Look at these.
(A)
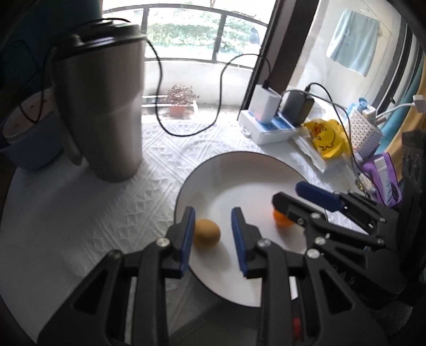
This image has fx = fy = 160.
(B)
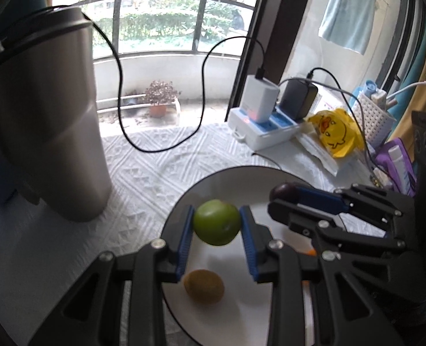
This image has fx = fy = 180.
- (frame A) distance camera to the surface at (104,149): 132 millimetres
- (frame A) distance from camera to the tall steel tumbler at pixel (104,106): 100 millimetres
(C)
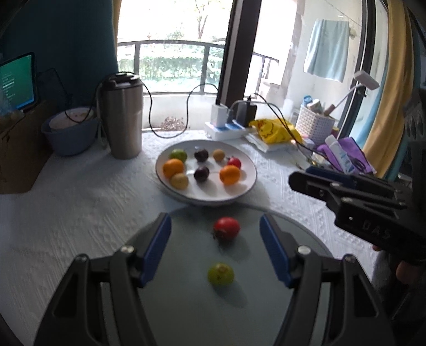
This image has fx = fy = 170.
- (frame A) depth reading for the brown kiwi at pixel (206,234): 131 millimetres
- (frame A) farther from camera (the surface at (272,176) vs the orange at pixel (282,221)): The surface at (272,176)
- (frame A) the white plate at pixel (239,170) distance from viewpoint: 200 millimetres
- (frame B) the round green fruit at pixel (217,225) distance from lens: 103 millimetres
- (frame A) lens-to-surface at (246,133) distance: 278 millimetres
